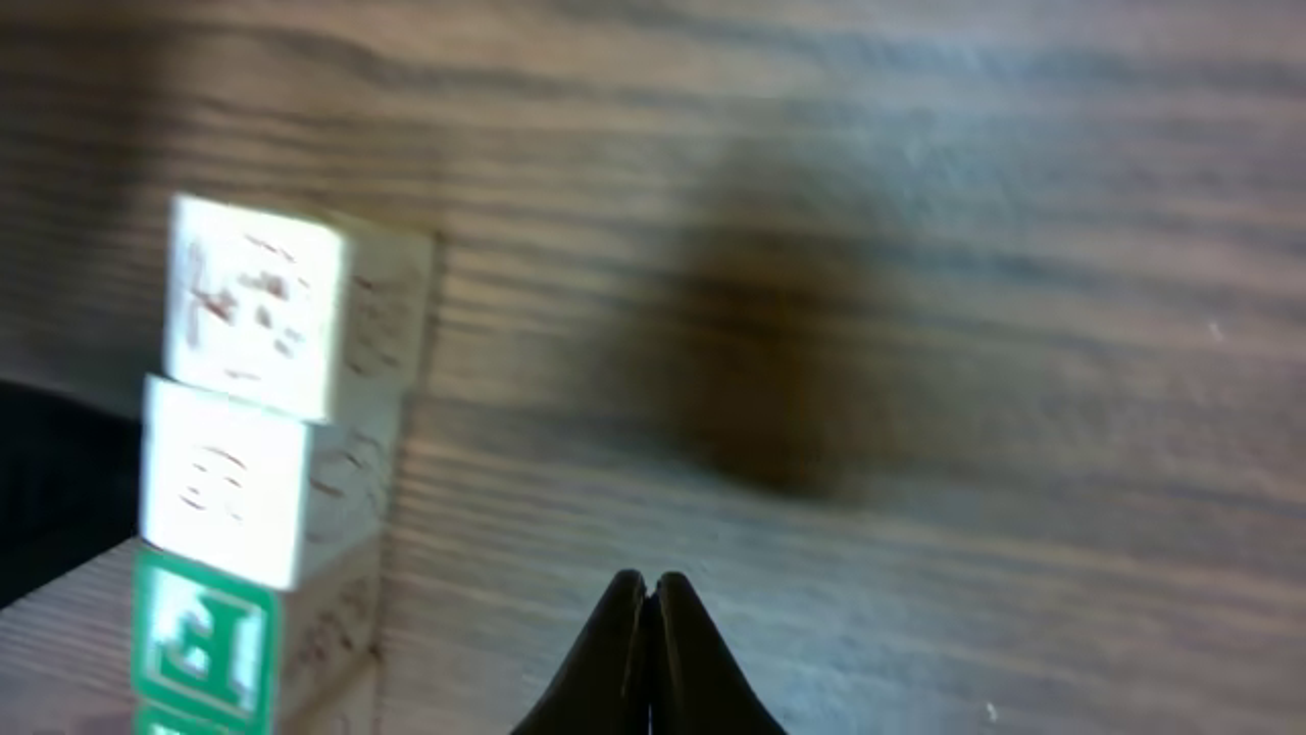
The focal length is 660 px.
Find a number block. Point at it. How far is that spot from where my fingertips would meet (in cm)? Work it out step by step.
Where the fingertips would meet: at (645, 607), depth ≈ 9.5 cm
Number block: at (296, 288), depth ≈ 10.0 cm
Forward = object depth − fingertip depth = 10.0 − 9.5 = 0.5 cm
Right of the fingertips ≈ -5.3 cm
Down from the fingertips ≈ -4.6 cm
Total distance = √(forward² + right² + down²) = √(0.5² + (-5.3)² + (-4.6)²) = 7.0 cm
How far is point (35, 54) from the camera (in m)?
0.14
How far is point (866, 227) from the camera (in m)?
0.11
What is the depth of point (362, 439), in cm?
11.9
